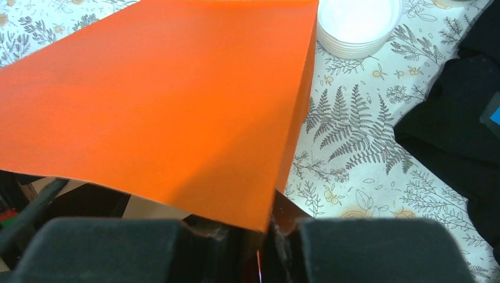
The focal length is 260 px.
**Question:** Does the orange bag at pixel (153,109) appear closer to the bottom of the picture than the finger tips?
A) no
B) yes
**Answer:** A)

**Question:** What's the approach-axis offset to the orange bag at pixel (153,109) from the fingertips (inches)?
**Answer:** 0.3 inches.

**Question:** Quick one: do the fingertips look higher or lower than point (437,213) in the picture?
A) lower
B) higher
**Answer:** B)

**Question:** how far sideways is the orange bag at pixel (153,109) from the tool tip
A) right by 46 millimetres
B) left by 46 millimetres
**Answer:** B)

